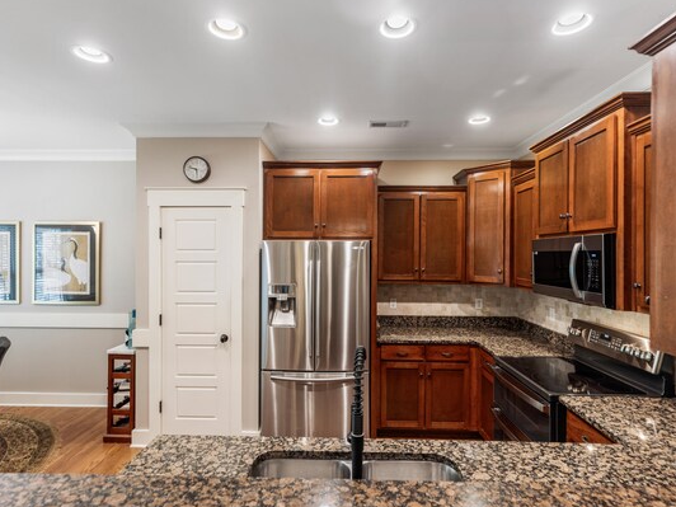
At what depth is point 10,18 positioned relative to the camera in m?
1.65

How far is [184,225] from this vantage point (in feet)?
9.97

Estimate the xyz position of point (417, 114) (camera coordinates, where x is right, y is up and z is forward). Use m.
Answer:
(0.60, 1.05, 2.76)

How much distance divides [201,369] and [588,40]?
335cm

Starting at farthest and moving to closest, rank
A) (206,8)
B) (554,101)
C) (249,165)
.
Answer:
(249,165) → (554,101) → (206,8)

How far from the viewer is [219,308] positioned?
304cm

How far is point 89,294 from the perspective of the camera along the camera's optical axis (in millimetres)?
3920

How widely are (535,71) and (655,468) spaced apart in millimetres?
1989

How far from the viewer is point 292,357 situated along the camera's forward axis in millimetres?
2963

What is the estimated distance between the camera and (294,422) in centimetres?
296

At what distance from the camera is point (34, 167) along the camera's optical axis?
13.0ft

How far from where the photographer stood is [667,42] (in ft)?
3.36

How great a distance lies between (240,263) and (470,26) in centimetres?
225

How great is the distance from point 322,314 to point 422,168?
1898 millimetres

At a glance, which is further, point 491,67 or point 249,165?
point 249,165

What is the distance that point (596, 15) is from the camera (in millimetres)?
1609

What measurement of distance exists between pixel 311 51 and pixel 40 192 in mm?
3749

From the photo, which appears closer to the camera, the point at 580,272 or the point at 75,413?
the point at 580,272

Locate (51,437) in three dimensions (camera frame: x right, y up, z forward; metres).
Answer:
(-2.59, -1.66, 3.28)

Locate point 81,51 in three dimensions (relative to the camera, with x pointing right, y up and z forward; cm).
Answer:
(-136, 107, 192)

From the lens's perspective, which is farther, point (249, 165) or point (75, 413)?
point (75, 413)

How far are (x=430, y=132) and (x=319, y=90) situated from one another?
4.02 feet

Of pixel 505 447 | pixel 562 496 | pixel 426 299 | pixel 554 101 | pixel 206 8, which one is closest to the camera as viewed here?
pixel 562 496
